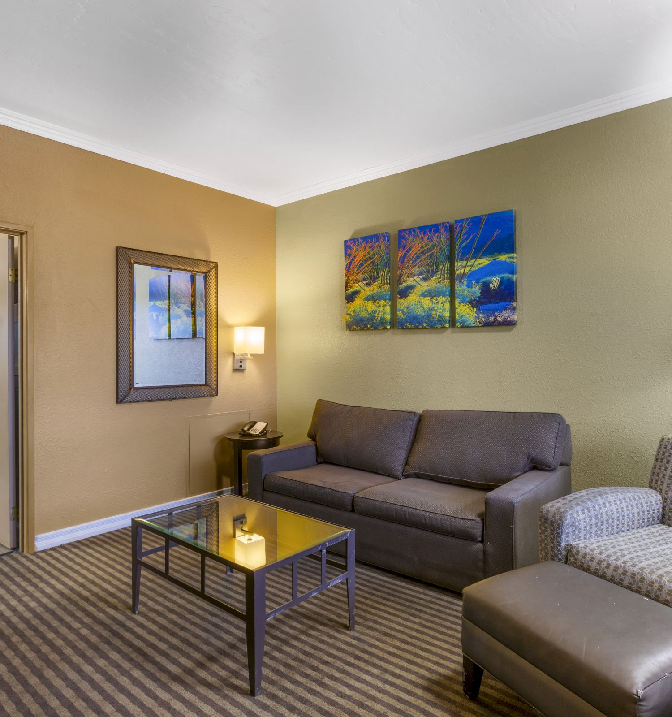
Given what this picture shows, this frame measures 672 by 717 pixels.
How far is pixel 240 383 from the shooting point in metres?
4.52

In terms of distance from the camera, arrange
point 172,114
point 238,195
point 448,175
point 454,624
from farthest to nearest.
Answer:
point 238,195, point 448,175, point 172,114, point 454,624

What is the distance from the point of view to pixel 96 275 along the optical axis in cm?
358

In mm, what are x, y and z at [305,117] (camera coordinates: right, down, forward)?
(-187, -1487, 3211)

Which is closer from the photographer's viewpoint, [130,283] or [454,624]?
[454,624]

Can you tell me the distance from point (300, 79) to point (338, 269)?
1.80 metres

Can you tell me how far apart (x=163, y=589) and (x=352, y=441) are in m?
1.49

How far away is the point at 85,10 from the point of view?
221 cm

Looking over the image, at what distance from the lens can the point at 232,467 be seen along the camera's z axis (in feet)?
14.6

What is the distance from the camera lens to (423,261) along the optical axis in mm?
3791

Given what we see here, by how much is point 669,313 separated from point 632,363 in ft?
1.08

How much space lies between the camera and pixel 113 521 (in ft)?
12.0

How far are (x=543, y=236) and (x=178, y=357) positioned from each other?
2.74 m

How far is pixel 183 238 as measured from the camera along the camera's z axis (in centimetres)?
409

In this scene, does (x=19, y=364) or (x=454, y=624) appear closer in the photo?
(x=454, y=624)

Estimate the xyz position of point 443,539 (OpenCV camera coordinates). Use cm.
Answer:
(54, 92, 264)

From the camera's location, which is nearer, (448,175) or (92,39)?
(92,39)

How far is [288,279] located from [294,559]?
308cm

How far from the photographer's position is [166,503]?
13.0ft

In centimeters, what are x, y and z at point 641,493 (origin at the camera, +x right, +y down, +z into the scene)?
(140, 62, 239)

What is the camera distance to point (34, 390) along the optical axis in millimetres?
3270

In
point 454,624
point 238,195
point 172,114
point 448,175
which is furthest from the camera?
point 238,195

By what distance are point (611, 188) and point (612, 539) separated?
202 centimetres
